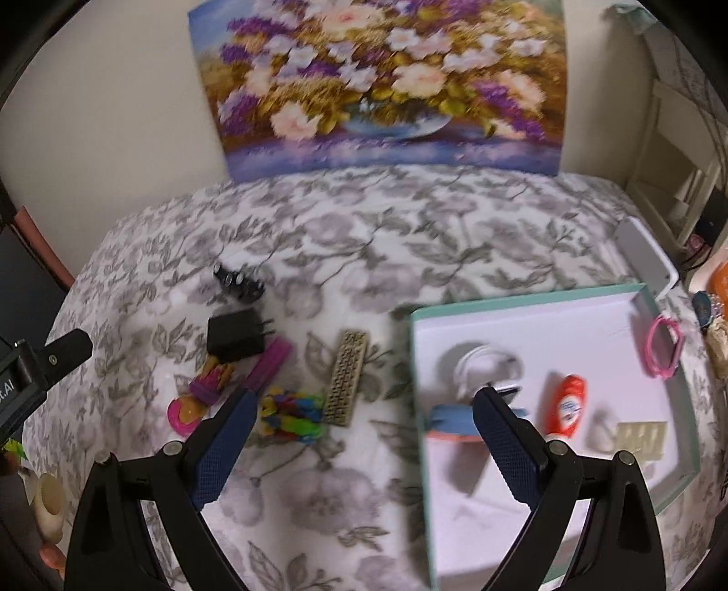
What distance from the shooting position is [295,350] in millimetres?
247

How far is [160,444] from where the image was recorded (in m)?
0.204

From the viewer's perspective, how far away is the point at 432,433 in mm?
169

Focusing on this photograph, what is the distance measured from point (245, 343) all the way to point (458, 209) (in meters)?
0.290

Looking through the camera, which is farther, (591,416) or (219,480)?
(591,416)

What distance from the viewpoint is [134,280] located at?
13.97 inches

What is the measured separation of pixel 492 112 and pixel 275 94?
335mm

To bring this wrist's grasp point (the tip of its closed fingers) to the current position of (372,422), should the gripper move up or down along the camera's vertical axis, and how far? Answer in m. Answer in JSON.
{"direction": "down", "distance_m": 0.048}

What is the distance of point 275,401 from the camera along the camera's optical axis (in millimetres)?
189

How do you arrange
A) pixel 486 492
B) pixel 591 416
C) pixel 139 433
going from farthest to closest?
pixel 139 433 → pixel 591 416 → pixel 486 492

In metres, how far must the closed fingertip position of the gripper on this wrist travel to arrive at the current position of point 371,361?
0.103

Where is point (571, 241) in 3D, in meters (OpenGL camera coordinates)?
(0.265, 0.091, -0.273)

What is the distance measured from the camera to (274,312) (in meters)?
0.274

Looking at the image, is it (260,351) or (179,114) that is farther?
(179,114)

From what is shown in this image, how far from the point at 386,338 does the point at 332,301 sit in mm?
67

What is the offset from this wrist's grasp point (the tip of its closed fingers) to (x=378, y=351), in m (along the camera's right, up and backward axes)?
(0.013, 0.003, -0.106)

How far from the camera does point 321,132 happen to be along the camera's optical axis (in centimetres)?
37.3

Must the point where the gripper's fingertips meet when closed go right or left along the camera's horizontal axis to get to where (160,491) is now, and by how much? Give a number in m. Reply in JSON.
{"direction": "left", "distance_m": 0.053}

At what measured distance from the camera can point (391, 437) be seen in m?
0.195

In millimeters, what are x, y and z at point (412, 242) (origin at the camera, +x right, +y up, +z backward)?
(55, 78, -299)

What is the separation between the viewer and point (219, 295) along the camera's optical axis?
11.86 inches

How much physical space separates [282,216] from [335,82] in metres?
0.224

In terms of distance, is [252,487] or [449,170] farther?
[449,170]

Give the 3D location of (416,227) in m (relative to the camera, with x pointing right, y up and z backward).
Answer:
(0.063, 0.099, -0.311)

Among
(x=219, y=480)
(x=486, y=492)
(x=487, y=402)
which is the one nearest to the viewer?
(x=219, y=480)

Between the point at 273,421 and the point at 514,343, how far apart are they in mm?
206

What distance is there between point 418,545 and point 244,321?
0.237 m
